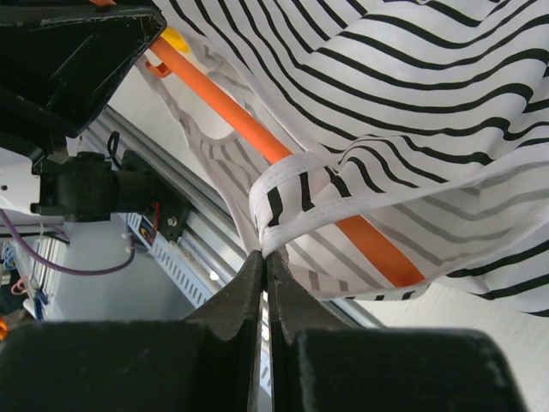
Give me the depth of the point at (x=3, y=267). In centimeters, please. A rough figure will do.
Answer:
About 108 centimeters.
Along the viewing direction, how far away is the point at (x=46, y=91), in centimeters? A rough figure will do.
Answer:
About 18 centimeters.
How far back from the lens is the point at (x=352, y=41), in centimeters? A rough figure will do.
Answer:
About 30 centimeters.
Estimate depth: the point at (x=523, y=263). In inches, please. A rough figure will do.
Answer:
About 8 inches.
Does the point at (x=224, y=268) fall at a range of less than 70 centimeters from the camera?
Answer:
Yes.
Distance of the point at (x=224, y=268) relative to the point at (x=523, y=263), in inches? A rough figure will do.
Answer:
About 12 inches.
